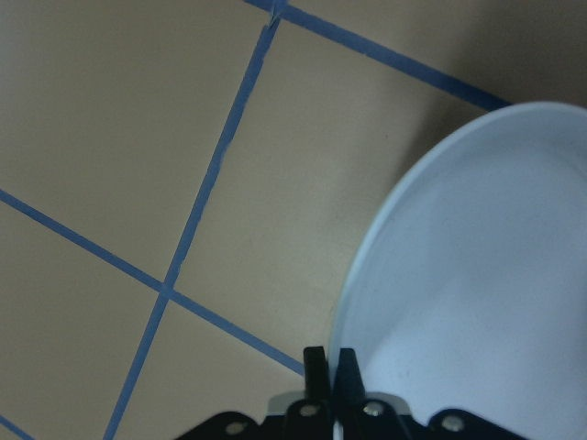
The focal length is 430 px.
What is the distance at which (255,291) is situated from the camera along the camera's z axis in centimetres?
33.1

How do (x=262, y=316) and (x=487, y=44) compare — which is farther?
(x=262, y=316)

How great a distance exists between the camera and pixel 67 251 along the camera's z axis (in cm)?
37.2

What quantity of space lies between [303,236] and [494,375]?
0.153 metres

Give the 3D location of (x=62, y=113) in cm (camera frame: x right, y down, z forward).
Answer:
(-19.1, -8.9, 34.8)

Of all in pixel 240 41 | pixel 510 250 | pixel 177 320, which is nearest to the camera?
pixel 510 250

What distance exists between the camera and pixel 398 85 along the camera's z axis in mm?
277

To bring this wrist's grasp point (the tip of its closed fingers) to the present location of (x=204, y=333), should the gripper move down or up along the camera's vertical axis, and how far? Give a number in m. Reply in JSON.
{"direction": "down", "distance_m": 0.035}

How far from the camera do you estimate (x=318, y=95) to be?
11.46 inches

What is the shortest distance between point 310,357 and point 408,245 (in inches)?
2.56

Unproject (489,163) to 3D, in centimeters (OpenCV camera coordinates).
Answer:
(7.9, -2.4, 17.4)

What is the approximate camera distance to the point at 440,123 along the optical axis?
0.274 meters

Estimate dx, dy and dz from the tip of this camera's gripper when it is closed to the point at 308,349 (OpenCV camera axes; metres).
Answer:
(-0.008, -0.010, -0.004)

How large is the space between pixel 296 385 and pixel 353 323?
18.7 cm

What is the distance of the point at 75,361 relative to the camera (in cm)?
39.3

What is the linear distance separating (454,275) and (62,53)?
335mm

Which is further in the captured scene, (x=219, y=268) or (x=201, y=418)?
(x=201, y=418)

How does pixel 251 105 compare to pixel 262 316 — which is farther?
pixel 262 316

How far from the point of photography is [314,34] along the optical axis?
28.5cm

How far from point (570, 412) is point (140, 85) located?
34.8 cm

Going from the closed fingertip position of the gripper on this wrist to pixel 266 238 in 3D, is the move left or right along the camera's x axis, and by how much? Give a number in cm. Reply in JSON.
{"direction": "left", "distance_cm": 3.5}

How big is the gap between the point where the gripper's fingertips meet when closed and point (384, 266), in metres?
0.049

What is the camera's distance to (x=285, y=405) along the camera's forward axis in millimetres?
124

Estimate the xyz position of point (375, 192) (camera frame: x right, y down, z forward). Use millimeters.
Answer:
(55, -20, 293)

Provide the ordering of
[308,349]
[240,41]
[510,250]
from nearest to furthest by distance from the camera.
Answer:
1. [308,349]
2. [510,250]
3. [240,41]

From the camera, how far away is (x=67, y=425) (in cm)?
41.1

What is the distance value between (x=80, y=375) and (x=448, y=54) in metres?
0.407
